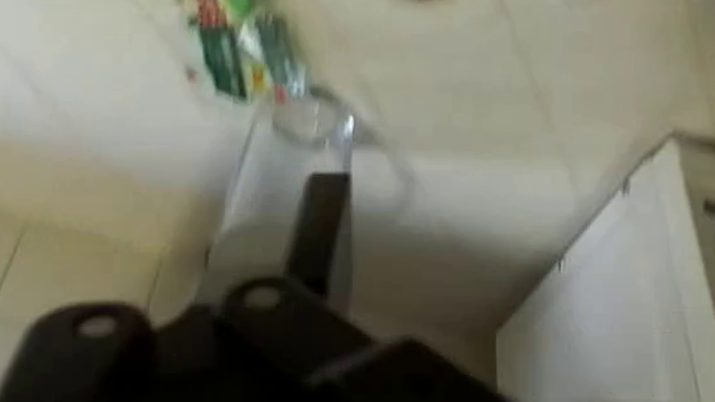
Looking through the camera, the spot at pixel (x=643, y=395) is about 58.0 cm away.
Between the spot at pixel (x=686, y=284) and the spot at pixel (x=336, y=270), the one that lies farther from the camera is the spot at pixel (x=686, y=284).
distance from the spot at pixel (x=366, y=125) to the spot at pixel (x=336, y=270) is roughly 50.7 cm
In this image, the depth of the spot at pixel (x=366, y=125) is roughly 63.8 cm.
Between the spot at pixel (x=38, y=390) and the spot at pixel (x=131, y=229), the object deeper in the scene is the spot at pixel (x=131, y=229).
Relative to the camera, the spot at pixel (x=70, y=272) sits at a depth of 74.4 cm.
